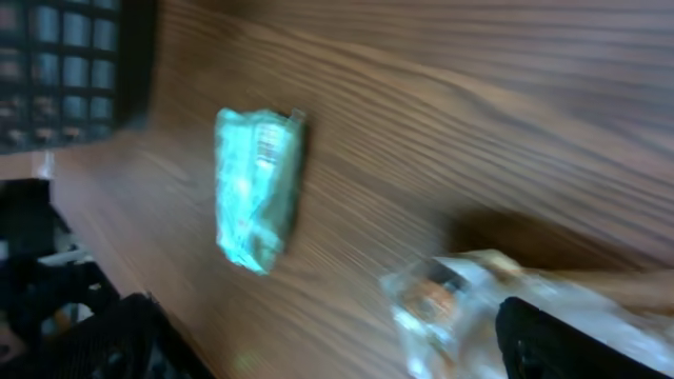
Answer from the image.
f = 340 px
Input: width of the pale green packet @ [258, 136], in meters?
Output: 0.058 meters
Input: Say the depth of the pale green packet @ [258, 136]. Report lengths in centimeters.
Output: 23.5 centimeters
